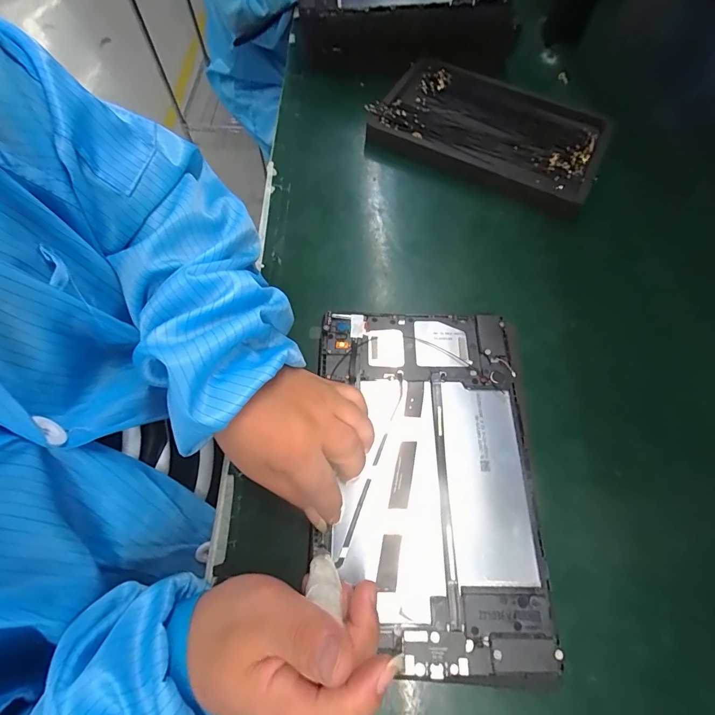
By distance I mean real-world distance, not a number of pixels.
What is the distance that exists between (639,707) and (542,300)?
0.295m

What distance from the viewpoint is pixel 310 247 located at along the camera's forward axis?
0.392 metres

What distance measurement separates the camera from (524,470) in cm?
27.4

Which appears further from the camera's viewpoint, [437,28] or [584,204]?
[437,28]

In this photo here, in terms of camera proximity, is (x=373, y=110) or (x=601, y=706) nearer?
(x=601, y=706)

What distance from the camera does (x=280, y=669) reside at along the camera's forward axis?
16.6 centimetres

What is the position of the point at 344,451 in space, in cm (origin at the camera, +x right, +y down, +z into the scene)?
(-0.8, 5.9, 24.3)

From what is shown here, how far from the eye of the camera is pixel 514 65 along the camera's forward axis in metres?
0.484

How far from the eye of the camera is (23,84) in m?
0.191

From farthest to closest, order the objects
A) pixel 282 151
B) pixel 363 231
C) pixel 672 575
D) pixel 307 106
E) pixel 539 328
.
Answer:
1. pixel 307 106
2. pixel 282 151
3. pixel 363 231
4. pixel 539 328
5. pixel 672 575

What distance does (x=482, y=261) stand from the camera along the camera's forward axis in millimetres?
375

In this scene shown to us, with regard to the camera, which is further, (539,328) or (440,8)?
(440,8)

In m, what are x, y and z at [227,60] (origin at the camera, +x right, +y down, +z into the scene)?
(-0.248, -0.567, 0.738)

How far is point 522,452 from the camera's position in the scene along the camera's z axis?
27.9 centimetres

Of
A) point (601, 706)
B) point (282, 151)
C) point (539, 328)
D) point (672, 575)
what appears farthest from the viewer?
point (282, 151)

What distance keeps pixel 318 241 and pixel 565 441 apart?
0.291m

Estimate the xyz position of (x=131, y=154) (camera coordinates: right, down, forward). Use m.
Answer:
(-0.138, -0.124, 0.235)

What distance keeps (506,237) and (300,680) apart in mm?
380

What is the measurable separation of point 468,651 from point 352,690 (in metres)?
0.105

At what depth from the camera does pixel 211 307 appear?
8.92 inches

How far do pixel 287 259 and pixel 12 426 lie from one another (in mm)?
261

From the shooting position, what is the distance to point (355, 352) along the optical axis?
308mm

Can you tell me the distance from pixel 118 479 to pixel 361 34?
1.714ft
